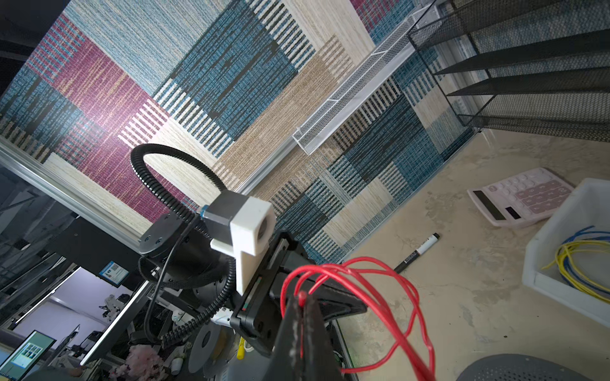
Input: How much distance separates the camera from point (x=457, y=354) (mm)? Format: JSON
Output: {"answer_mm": 379}
Input: Which object, point (x=84, y=189) or point (x=474, y=336), has more distance to the camera? Format: JSON
Output: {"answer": "point (x=84, y=189)"}
Input: Please estimate how far point (x=527, y=200) lies from point (x=202, y=141). Measure in mm. Format: JSON
Output: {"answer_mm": 771}
